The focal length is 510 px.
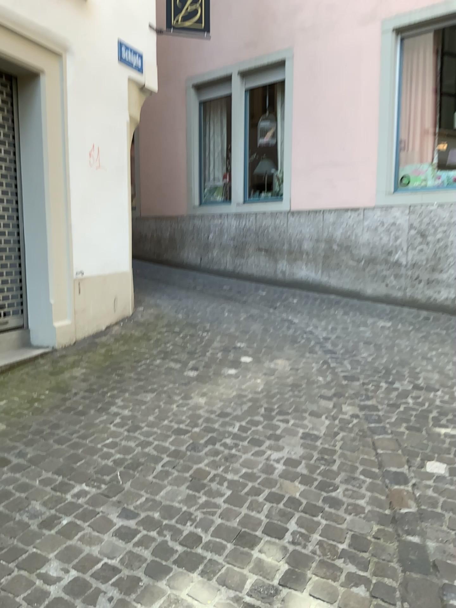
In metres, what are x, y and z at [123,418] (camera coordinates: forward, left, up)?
(3.03, 0.63, -0.69)

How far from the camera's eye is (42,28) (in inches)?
156

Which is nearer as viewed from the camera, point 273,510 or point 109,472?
point 273,510

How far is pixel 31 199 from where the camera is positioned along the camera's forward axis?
434 cm

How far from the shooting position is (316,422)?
2.99 metres

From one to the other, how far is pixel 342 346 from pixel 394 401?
1234mm

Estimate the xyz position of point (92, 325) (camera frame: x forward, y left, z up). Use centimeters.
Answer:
(485, 131, -22)

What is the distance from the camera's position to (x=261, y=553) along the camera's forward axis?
75.1 inches

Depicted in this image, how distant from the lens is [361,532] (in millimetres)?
2027

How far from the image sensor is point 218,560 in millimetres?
1872

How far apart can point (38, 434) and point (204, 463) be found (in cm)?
99

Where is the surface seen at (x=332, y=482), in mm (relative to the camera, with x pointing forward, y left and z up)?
(2373, -485, -843)

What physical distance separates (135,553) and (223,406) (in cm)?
136

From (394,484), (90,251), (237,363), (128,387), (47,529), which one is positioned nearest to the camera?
(47,529)

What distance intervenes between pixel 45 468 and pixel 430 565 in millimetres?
1763

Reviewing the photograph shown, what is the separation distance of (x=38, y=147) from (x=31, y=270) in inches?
41.2

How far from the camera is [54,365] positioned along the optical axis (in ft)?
13.0

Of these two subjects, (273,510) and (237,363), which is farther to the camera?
(237,363)

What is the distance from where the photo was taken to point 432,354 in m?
4.25

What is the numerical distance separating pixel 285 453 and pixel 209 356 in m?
1.65

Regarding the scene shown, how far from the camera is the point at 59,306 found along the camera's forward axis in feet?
14.7

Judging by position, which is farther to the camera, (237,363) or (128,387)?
(237,363)

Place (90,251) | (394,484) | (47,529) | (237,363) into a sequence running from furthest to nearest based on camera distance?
(90,251) > (237,363) > (394,484) > (47,529)
